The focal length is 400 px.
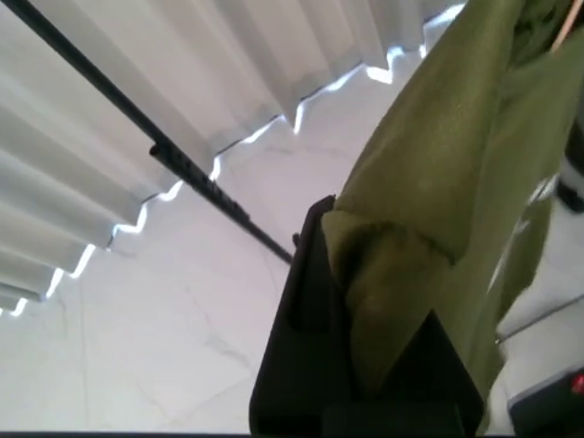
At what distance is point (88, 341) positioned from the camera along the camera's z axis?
149.7cm

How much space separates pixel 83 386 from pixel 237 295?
0.66 metres

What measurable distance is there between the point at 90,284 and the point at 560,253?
1.65m

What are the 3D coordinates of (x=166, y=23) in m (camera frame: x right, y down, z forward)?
(-0.378, -0.590, 1.197)

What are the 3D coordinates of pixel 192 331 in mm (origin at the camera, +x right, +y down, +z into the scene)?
(-332, 381, 1335)

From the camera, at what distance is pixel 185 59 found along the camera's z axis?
1.31 metres

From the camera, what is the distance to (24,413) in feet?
4.80

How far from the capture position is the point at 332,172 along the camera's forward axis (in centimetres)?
140.7

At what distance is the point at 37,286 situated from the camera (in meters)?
1.66

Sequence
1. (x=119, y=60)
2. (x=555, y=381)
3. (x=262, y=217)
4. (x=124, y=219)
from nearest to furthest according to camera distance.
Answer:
(x=555, y=381) → (x=119, y=60) → (x=262, y=217) → (x=124, y=219)

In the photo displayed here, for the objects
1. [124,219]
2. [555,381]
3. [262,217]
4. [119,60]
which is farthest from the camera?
[124,219]

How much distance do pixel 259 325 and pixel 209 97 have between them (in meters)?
0.83

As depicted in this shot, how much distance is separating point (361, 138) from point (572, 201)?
0.69 meters

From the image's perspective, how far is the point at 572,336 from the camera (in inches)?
28.66

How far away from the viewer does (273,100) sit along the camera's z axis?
1458mm

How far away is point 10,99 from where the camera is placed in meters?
1.19

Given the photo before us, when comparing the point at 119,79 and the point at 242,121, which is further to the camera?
the point at 242,121

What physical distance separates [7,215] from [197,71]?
33.82 inches

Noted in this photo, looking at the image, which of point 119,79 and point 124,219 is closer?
point 119,79

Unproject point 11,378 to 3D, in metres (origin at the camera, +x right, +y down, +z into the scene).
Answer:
(-1.098, 0.629, 1.565)

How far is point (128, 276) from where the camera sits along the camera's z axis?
1.56 m

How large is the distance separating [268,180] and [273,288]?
0.44 metres
